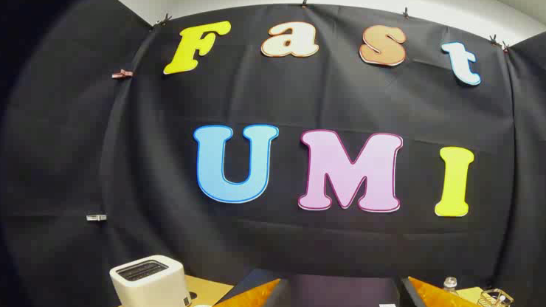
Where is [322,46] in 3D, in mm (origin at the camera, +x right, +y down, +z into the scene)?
(173, -524, 924)

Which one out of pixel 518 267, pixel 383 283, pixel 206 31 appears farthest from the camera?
pixel 206 31

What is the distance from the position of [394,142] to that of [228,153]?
0.609 metres

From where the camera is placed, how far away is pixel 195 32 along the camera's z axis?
1050 mm

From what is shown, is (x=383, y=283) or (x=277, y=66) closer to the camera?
(x=383, y=283)

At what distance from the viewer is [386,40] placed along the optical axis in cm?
90.8

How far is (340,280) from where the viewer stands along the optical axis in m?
0.406

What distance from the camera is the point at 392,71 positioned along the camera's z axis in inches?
34.05

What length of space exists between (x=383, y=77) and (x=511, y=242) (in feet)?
3.387

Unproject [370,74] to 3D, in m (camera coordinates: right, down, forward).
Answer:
(0.365, -0.376, 0.872)

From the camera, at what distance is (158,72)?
1.023 metres

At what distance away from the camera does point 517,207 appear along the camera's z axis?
61.9cm

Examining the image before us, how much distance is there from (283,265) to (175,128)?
731 mm

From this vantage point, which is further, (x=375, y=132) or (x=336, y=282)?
(x=375, y=132)

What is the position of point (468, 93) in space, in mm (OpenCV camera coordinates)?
(828, -355, 793)

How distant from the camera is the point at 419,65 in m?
0.853

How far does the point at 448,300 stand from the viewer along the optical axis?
7.2cm

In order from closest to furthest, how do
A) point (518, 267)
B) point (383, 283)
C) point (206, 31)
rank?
1. point (383, 283)
2. point (518, 267)
3. point (206, 31)

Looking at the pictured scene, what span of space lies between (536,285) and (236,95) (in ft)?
5.277

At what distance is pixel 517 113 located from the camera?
2.295 ft

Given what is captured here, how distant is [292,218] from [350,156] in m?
0.323

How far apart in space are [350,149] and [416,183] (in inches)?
11.21

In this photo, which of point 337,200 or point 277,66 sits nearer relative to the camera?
point 337,200
